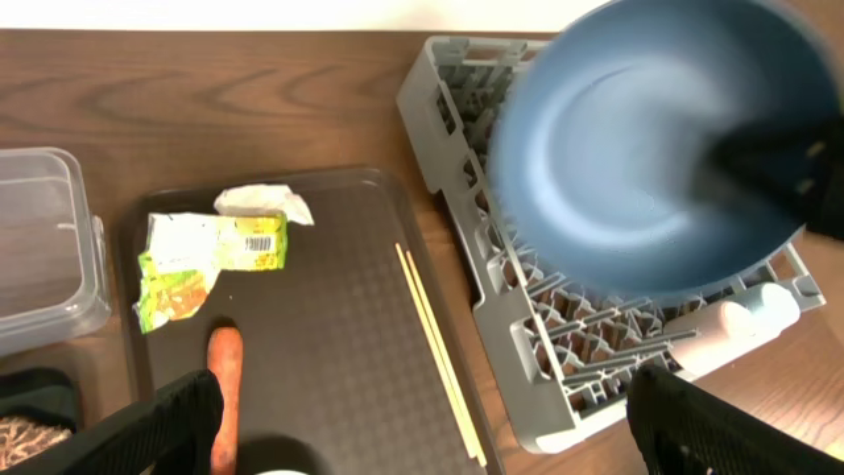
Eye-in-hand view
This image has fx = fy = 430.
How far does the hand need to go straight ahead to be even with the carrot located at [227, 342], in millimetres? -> 227 millimetres.
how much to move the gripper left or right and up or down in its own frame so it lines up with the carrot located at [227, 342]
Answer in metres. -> 0.175 metres left, then 0.177 metres down.
